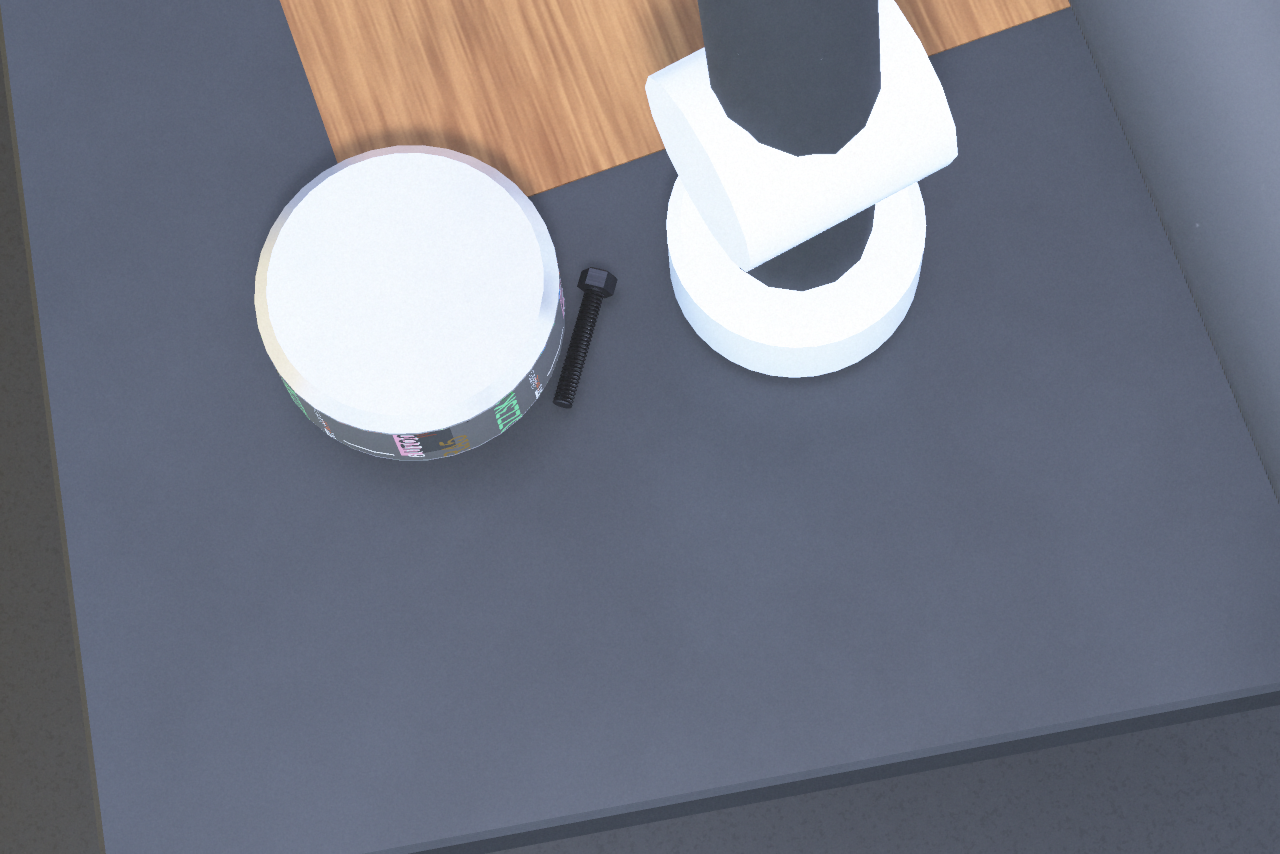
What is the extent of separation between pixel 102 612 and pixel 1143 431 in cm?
29.8

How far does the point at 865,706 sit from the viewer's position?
0.761m

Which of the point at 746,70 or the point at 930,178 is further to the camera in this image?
the point at 930,178

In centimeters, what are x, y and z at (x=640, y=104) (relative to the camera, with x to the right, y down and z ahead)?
(0.0, -9.5, 81.5)

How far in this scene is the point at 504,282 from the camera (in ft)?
2.503

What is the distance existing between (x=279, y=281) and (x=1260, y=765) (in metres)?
0.817

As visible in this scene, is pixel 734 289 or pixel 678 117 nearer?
pixel 678 117

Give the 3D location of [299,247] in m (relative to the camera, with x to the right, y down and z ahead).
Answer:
(-0.095, -0.050, 0.768)

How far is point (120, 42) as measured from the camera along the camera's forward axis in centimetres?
82.8

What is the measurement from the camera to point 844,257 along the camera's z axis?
0.747 metres

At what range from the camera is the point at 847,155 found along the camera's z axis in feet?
2.221

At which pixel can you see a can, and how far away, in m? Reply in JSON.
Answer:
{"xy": [411, 302], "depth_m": 0.762}

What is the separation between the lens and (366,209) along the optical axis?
77.1cm

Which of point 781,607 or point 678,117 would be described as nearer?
point 678,117

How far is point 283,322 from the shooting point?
2.500ft

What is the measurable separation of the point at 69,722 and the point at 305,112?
719mm

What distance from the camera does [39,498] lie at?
1499 millimetres

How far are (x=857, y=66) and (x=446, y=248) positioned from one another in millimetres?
163
